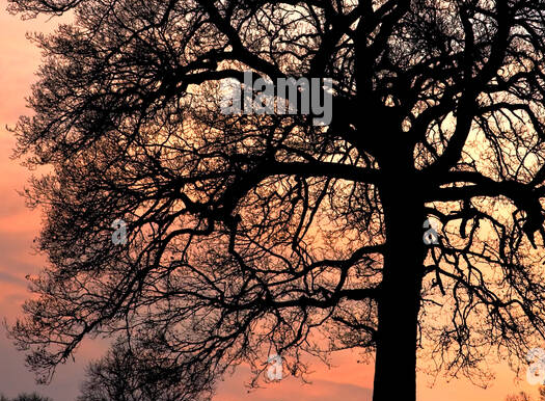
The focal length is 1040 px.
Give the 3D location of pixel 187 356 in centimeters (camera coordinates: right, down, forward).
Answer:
(-160, 292, 1972)

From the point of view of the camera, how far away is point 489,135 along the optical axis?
20135mm

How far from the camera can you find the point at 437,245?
20.8 meters

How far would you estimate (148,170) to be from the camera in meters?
19.5

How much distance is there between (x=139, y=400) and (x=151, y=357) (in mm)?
26473

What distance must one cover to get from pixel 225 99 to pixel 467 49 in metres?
4.68

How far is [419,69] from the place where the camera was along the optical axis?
19.2 meters

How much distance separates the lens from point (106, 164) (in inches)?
778

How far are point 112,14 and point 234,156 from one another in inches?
149

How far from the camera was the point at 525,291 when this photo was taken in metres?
20.5

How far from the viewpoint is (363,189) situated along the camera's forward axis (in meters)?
21.2

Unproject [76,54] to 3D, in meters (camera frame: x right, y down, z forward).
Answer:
(-3.77, -2.80, 19.88)

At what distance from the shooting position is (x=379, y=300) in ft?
67.1

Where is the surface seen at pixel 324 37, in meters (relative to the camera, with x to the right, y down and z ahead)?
(0.98, -3.07, 19.55)

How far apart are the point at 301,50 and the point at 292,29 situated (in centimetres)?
58

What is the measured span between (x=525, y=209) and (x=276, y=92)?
5.30 m

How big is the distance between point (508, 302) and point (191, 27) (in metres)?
8.24

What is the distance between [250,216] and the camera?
2062 cm
